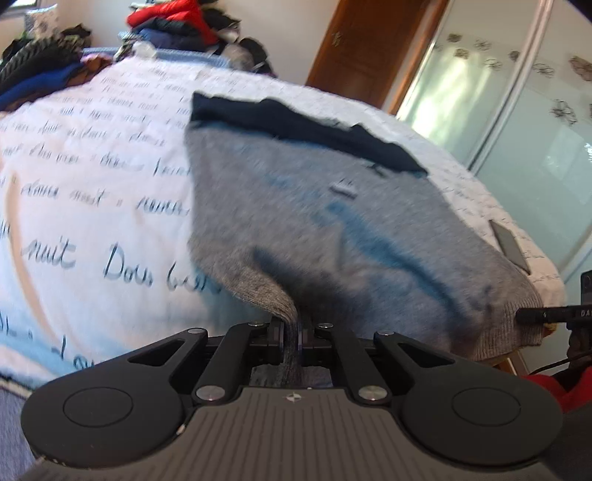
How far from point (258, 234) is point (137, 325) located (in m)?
0.107

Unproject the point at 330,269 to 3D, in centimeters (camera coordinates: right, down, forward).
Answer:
(2.7, 1.5, 19.3)

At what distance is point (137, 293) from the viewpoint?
0.146 m

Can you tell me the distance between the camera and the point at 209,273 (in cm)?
16.1

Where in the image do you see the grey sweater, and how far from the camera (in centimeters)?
(333, 229), 23.7 centimeters

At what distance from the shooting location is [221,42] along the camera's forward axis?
1677 millimetres

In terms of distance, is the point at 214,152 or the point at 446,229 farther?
the point at 446,229

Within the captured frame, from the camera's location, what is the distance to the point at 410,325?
0.597 ft

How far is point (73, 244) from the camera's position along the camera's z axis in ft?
0.470

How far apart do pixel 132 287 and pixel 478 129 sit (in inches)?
58.48

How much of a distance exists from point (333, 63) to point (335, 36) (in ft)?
0.971

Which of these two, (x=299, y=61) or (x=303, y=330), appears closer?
(x=303, y=330)

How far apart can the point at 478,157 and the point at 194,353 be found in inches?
56.13

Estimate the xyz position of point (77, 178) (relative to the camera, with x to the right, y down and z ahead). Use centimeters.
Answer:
(-19.3, -6.3, 18.8)

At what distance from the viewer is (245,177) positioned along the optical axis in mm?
263

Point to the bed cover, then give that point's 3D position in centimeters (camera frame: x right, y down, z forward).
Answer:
(92, 184), at (-17.4, -5.5, 19.0)

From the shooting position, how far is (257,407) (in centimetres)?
5.5

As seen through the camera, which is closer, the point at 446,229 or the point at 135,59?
the point at 446,229

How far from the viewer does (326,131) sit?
1.405 ft
